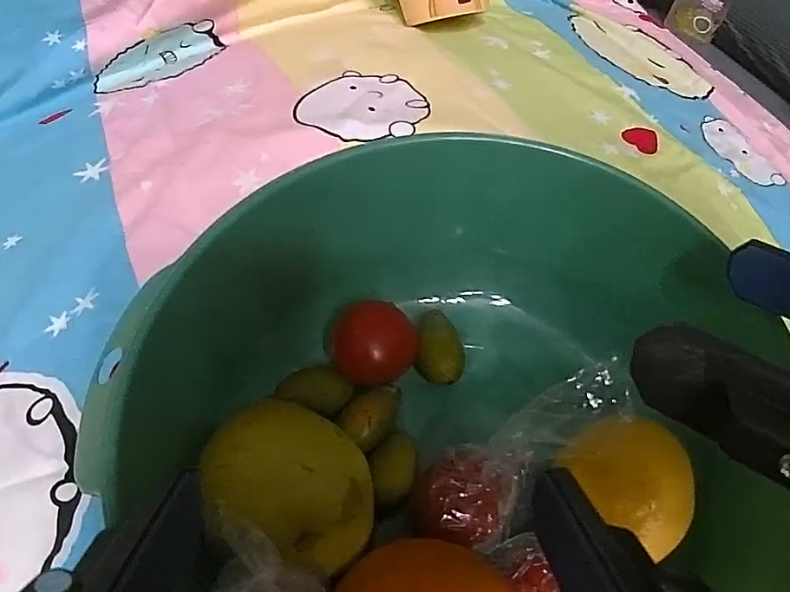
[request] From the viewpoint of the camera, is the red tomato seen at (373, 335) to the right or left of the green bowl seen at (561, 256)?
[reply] left
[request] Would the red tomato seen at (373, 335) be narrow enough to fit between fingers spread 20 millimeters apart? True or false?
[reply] false
